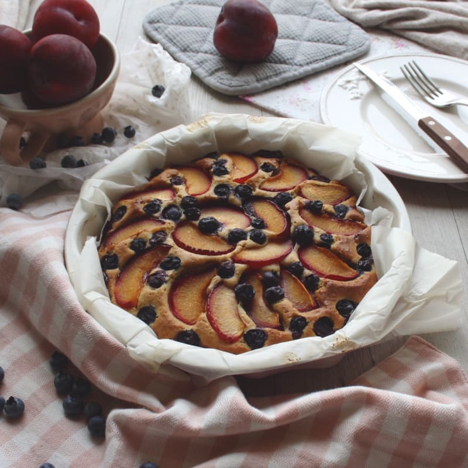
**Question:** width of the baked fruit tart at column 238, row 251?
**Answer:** 227 millimetres

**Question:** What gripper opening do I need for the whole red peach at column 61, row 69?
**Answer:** 62 millimetres

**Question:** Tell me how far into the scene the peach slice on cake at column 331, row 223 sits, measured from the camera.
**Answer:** 752 millimetres

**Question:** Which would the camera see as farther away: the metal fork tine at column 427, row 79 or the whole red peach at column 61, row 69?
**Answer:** The metal fork tine

